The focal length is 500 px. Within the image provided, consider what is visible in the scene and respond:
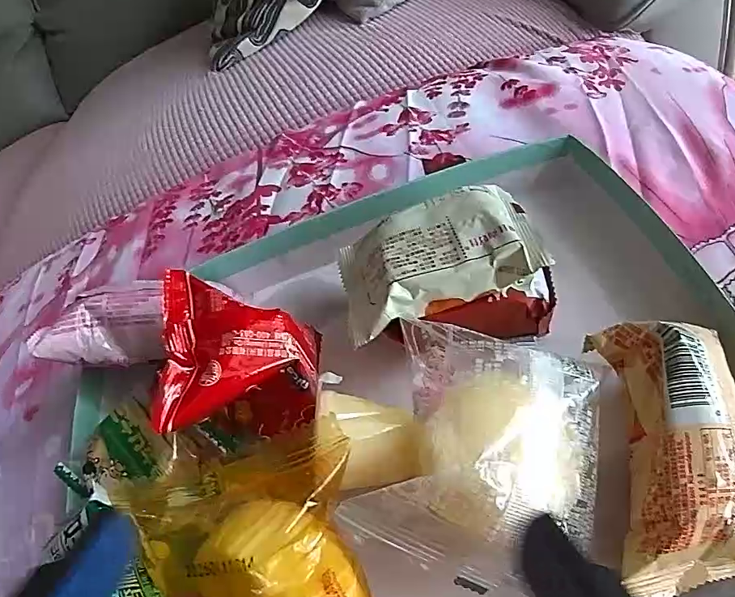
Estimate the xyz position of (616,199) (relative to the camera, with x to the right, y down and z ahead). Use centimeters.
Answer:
(12.6, -5.3, 22.9)

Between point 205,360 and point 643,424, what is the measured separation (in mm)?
156

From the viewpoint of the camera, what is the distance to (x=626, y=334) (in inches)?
6.18

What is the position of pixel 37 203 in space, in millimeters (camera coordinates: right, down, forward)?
(-377, -125, 483)

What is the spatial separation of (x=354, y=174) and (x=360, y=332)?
157mm

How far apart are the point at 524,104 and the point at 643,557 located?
0.993 feet

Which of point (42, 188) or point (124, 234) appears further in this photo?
point (42, 188)

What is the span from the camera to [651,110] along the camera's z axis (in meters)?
0.293

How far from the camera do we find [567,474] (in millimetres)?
133

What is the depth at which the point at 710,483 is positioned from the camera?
0.113 metres

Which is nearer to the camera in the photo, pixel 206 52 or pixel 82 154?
pixel 82 154

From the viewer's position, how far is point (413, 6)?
0.475 meters

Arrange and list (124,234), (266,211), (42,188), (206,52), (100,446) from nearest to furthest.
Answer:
(100,446) → (266,211) → (124,234) → (42,188) → (206,52)

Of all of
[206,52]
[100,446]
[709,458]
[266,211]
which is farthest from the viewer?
[206,52]

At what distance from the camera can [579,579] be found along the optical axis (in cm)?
7.6

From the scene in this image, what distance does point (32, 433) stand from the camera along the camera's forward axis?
0.255 metres

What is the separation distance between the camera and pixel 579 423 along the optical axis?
0.141 meters

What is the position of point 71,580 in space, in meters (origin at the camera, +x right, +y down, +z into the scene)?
(-0.055, 0.051, 0.070)

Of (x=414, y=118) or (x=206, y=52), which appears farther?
(x=206, y=52)

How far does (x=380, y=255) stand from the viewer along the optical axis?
207mm

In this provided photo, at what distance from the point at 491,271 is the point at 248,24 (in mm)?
443

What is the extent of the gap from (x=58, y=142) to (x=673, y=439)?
0.787m
